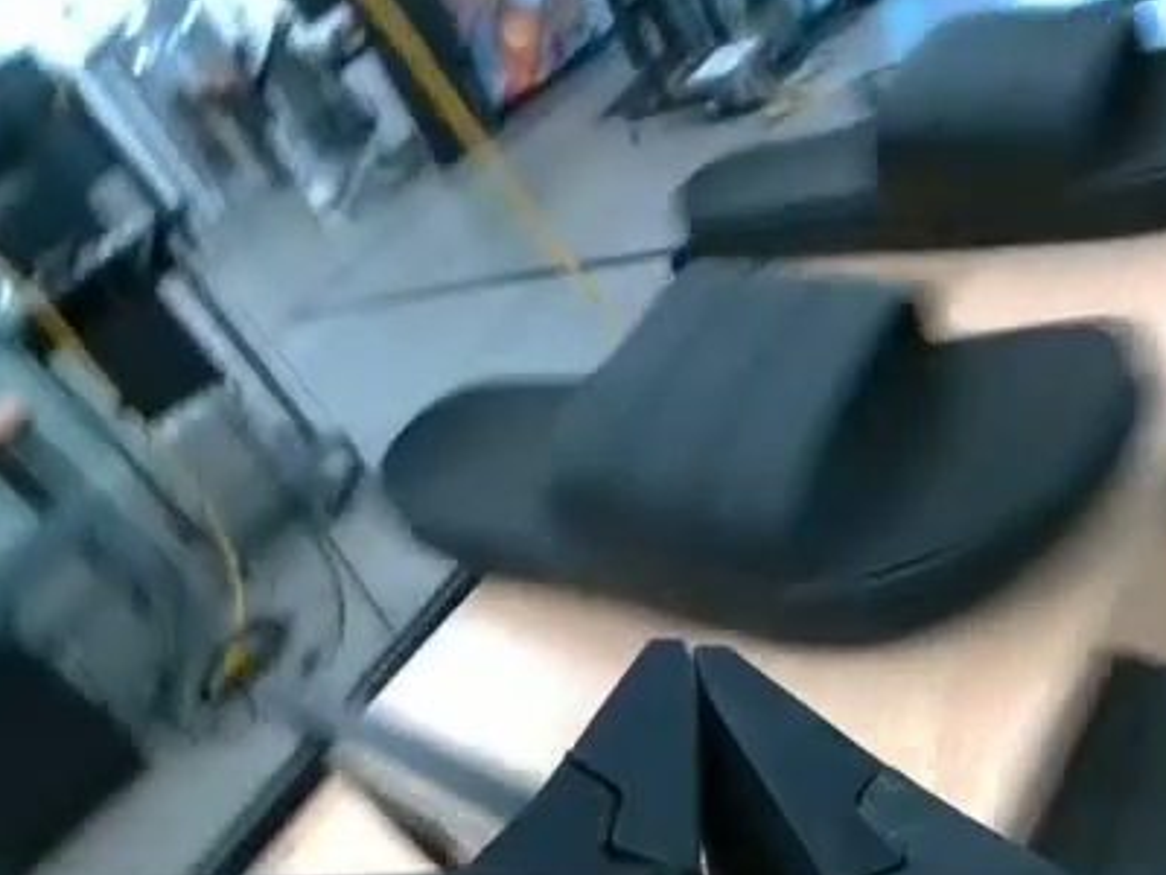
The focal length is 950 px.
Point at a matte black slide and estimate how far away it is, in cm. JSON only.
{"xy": [808, 471], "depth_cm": 21.4}
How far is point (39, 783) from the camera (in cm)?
209.5
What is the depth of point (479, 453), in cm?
32.5
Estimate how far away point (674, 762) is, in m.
0.074
